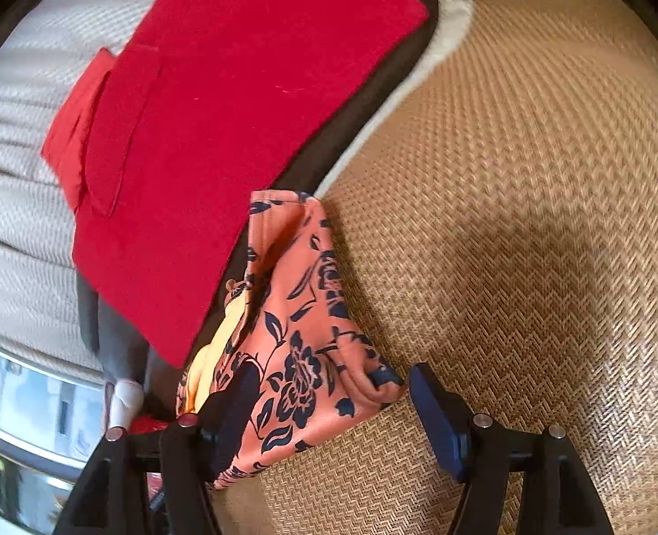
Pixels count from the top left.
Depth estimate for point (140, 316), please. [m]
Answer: Close to 0.545 meters.
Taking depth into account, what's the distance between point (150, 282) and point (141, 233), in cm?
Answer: Best guess: 10.9 centimeters.
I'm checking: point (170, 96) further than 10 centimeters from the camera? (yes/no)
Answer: Yes
